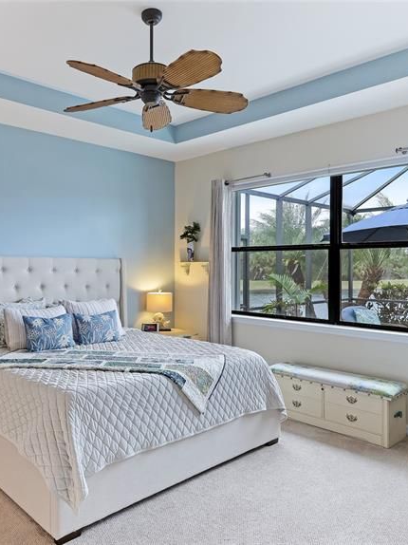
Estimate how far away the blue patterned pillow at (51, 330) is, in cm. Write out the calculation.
Endpoints: (25, 334), (72, 329)
Real size ≈ 36.3 cm
Size in pixels = √((72 - 25)² + (334 - 329)²) = 47 px
Focal length ≈ 450 px
Depth = focal length × real size / size in pixels = 450 × 36.3 / 47 = 347.6 cm
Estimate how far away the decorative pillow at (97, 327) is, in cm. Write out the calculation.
Endpoints: (74, 327), (121, 327)
Real size ≈ 39.6 cm
Size in pixels = 121 - 74 = 47 px
Depth = focal length × real size / size in pixels = 450 × 39.6 / 47 = 379.1 cm
